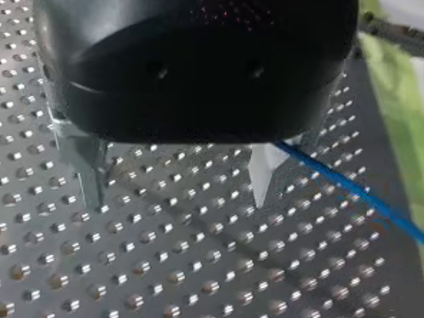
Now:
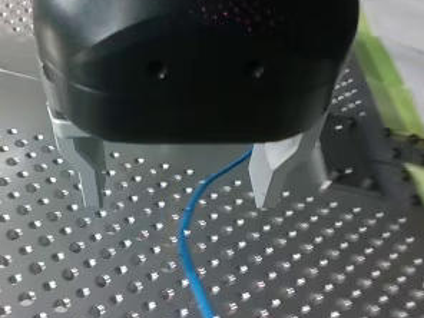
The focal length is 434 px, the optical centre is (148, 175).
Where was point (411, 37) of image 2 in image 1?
out of view
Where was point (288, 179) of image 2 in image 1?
hidden
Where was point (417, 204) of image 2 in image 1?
[356, 57]
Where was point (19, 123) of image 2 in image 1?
out of view
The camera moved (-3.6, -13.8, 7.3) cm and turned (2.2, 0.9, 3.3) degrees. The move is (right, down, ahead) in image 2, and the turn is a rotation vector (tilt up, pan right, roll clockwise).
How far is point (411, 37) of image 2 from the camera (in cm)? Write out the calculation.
Match in image 1: out of view, so can't triangulate
Estimated depth ≈ 62.2 cm
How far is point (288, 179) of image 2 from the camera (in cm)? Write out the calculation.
Match in image 1: hidden, so can't triangulate
Estimated depth ≈ 36.3 cm
